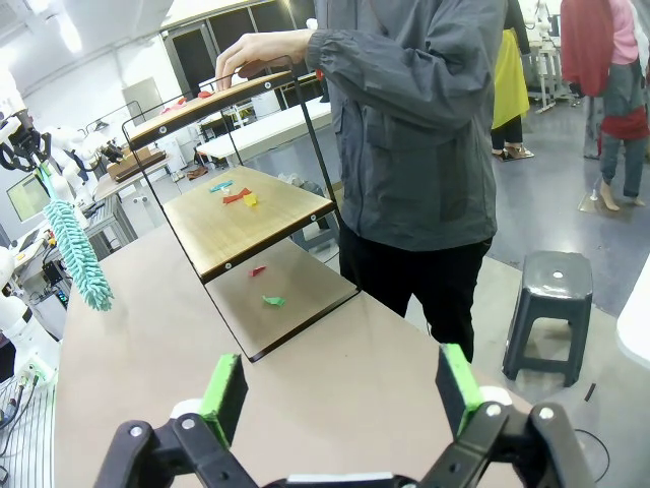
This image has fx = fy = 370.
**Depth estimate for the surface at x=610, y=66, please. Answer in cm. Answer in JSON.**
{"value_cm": 126.2}

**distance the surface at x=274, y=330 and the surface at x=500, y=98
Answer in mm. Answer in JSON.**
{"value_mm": 2646}

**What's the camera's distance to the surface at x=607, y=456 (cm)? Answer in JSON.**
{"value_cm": 73.7}

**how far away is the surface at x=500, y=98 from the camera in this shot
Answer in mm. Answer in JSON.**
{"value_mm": 2386}

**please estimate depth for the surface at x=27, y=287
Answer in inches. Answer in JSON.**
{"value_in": 80.7}

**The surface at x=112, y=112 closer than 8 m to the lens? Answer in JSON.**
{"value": true}

